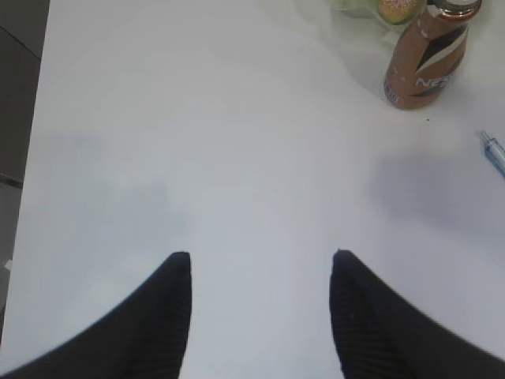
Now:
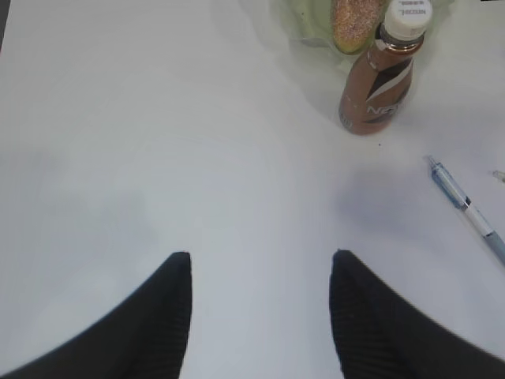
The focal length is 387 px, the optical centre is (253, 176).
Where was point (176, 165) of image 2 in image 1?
[216, 143]
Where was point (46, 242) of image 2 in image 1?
[95, 218]
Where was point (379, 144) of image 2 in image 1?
[428, 120]
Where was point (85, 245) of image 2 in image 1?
[130, 221]
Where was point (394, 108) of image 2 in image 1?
[445, 80]
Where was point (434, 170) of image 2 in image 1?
[487, 147]
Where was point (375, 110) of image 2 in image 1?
[425, 82]
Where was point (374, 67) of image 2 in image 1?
[425, 36]
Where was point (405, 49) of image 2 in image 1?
[460, 14]
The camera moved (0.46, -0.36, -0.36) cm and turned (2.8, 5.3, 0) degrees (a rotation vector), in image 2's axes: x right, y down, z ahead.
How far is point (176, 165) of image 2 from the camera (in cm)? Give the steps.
Same point in image 1: (216, 143)
Lens distortion: small
Without the rotation = (216, 143) rotated by (-2.8, -5.3, 0) degrees = (180, 162)
Disparity in x = 180 - 176 = 4 px, too small to triangulate
Depth ≈ 42.8 cm
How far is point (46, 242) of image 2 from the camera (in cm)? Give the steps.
Same point in image 1: (95, 218)
Lens distortion: small
Without the rotation = (95, 218) rotated by (-2.8, -5.3, 0) degrees = (50, 240)
Disparity in x = 50 - 46 = 4 px, too small to triangulate
Depth ≈ 40.8 cm
